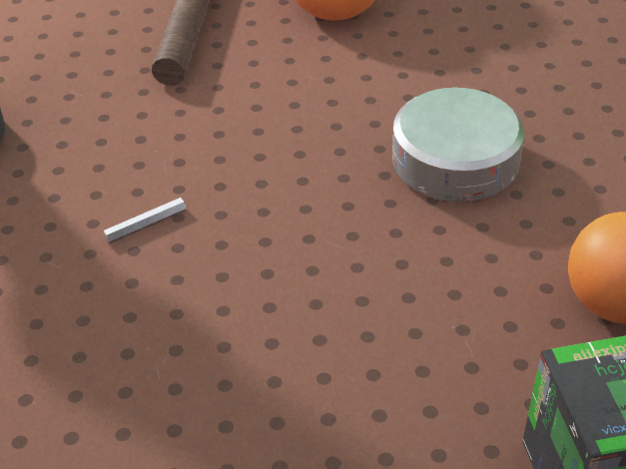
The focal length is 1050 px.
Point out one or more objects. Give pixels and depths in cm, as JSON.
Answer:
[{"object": "can", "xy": [457, 145], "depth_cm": 67.3}]

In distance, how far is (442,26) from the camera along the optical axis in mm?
831

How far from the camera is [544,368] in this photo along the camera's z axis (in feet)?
1.643

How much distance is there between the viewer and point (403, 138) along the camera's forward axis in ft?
2.233

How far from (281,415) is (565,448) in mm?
156

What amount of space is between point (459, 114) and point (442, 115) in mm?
11

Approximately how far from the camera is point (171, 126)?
74.9 cm

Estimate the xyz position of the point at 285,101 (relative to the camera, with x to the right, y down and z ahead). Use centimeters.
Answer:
(-2.0, -9.7, 76.7)

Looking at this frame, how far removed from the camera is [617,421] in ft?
1.545

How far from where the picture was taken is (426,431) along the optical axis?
561mm

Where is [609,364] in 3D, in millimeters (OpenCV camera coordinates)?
(138, 61, 494)

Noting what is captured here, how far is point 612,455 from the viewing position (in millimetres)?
462

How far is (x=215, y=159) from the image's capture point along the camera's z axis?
2.370 feet

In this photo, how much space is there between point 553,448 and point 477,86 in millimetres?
342
